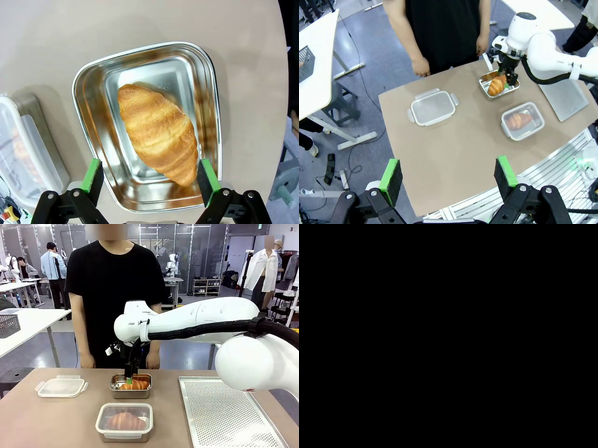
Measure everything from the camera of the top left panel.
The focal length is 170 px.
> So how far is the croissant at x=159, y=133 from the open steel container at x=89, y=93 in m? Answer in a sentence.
I'd say 0.08 m.
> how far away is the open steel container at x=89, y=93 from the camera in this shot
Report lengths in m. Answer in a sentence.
I'd say 0.16 m.
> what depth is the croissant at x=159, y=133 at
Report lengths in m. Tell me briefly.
0.16 m from the camera.
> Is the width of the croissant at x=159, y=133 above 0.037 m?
Yes.
